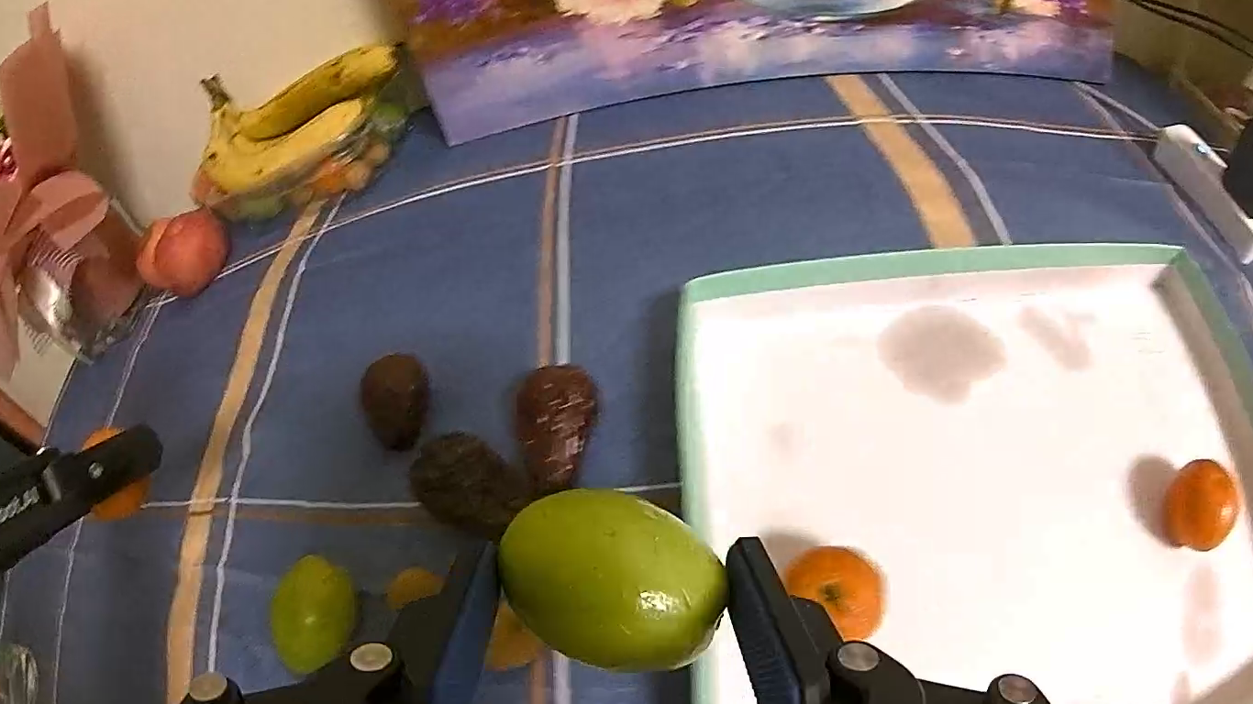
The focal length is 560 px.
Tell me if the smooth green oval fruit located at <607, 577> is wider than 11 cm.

nope

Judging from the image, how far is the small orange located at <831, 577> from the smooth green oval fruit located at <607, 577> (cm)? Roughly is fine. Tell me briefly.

Best guess: 9 cm.

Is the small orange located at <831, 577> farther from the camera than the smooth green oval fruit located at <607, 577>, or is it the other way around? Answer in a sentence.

The small orange is the farther one.

